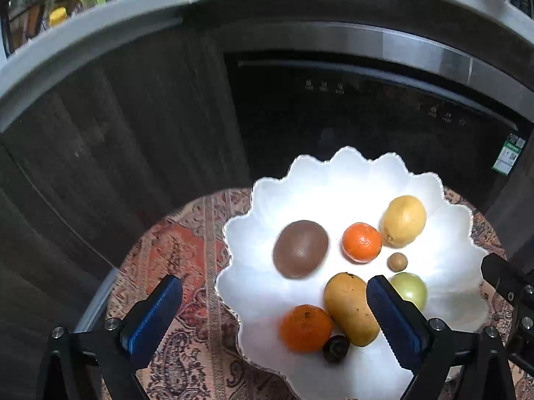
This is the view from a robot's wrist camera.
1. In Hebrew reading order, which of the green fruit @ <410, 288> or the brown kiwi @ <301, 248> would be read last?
the brown kiwi
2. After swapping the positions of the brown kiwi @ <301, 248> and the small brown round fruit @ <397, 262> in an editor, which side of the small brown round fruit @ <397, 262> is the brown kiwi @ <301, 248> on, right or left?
right
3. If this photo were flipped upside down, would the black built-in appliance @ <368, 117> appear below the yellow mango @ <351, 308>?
yes
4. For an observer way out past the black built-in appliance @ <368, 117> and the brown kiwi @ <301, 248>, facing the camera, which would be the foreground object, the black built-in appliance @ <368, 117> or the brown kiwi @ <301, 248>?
the black built-in appliance
